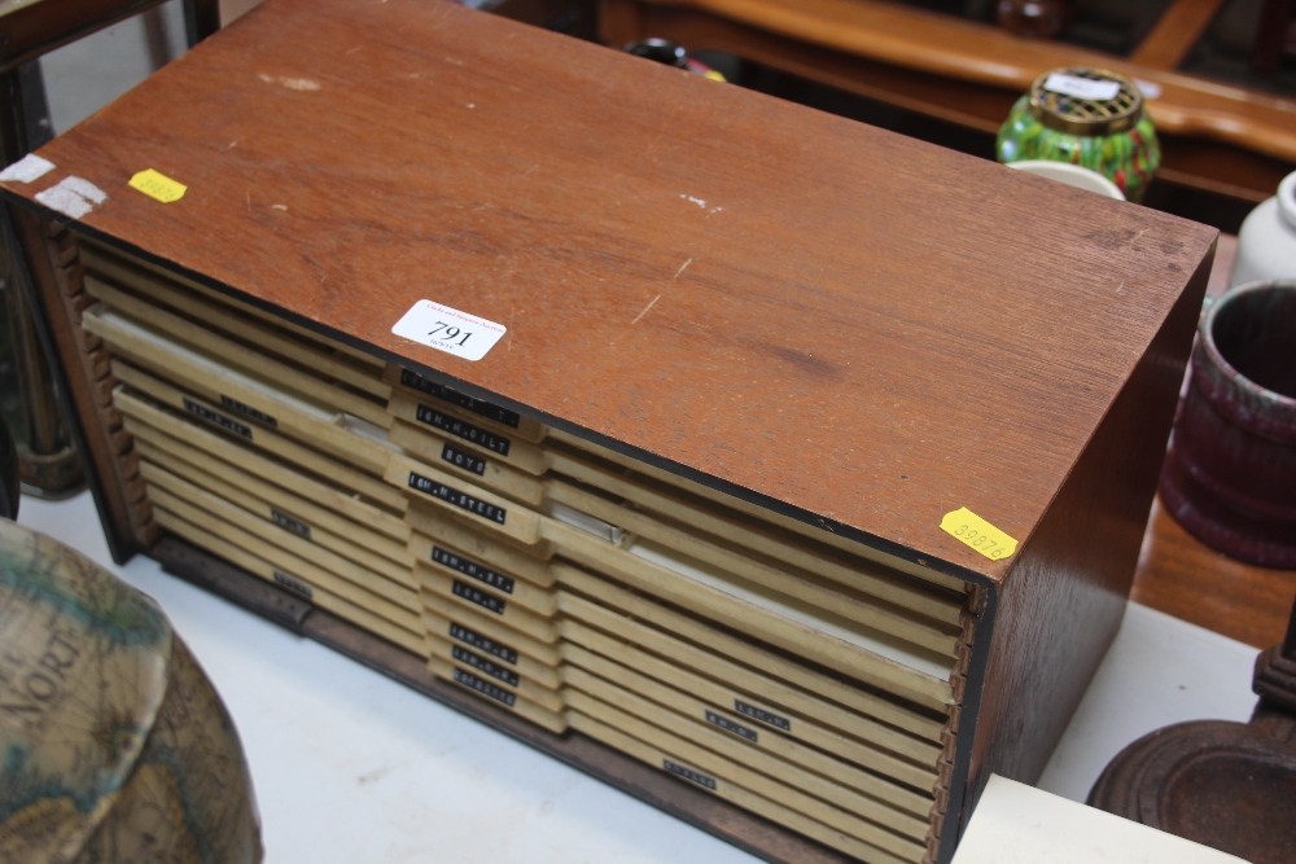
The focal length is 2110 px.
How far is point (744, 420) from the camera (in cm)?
74.0
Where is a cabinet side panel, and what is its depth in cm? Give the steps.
Location: (1077, 568)
Edge pixels: (964, 820), (1209, 257)
Apparent span = sqrt((1209 - 964)^2 + (820 - 257)^2) = 614 px
Real span ≈ 23.3 cm
Distance = focal length * real span / apparent span = 2110 * 23.3 / 614 = 80.1 cm
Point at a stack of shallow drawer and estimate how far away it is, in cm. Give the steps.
Location: (257, 442)
Edge pixels: (86, 244), (420, 652)
Apparent span = sqrt((420 - 86)^2 + (652 - 244)^2) = 527 px
Real span ≈ 22.2 cm
Distance = focal length * real span / apparent span = 2110 * 22.2 / 527 = 88.9 cm
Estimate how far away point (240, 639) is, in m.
0.955
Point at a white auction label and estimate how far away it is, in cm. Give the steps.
Location: (449, 330)
Edge pixels: (397, 321), (498, 341)
Apparent span = sqrt((498 - 397)^2 + (341 - 321)^2) = 103 px
Real span ≈ 3.8 cm
Distance = focal length * real span / apparent span = 2110 * 3.8 / 103 = 77.8 cm
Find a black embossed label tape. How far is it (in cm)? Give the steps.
Location: (460, 399)
Edge pixels: (401, 376), (519, 421)
Apparent span = sqrt((519 - 401)^2 + (421 - 376)^2) = 126 px
Real span ≈ 4.8 cm
Distance = focal length * real span / apparent span = 2110 * 4.8 / 126 = 80.4 cm
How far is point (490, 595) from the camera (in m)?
0.858
